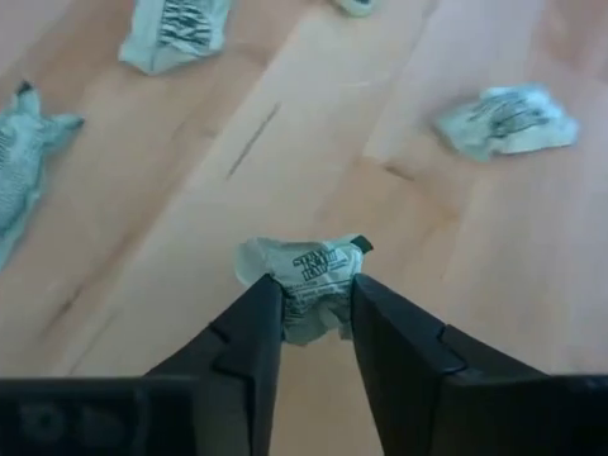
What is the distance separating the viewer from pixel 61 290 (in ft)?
0.375

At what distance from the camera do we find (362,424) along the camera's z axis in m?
0.119

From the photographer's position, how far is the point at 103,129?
0.133 meters

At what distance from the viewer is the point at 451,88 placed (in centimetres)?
16.7

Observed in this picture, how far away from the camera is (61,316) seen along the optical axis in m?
0.112

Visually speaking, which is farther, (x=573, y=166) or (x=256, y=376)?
(x=573, y=166)

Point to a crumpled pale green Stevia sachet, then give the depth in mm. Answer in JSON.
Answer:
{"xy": [307, 285], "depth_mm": 101}

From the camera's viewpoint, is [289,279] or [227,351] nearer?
[227,351]

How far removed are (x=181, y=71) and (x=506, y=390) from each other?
5.54 inches

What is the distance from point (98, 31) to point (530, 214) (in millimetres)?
171

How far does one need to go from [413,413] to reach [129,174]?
107 millimetres

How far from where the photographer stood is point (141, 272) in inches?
4.74

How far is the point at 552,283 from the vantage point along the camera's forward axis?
146 millimetres

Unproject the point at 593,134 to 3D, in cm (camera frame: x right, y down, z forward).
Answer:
(11.9, -3.8, 17.3)

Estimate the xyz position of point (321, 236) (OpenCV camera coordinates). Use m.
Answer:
(0.005, 0.003, 0.135)

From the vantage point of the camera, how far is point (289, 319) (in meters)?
0.101

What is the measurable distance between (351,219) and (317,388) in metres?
0.054
